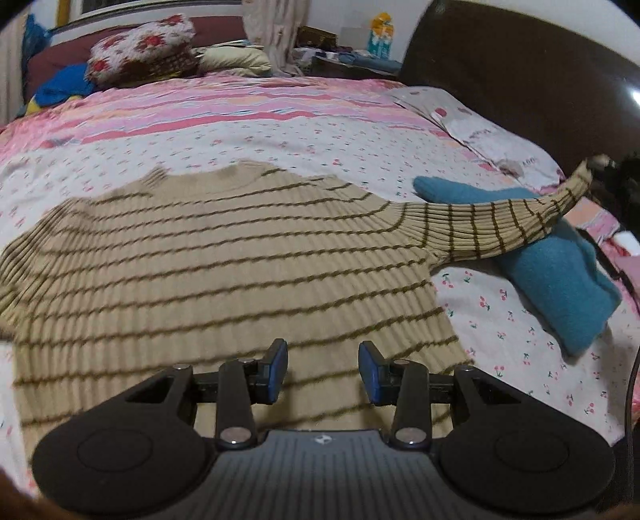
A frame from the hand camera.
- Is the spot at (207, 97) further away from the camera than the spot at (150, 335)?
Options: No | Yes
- Yes
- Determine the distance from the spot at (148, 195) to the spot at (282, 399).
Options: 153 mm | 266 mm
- 266 mm
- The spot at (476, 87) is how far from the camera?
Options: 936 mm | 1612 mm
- 936 mm
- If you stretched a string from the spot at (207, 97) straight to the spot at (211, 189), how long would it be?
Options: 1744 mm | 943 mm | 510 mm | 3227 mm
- 510 mm
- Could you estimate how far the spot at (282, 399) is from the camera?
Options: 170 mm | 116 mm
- 170 mm
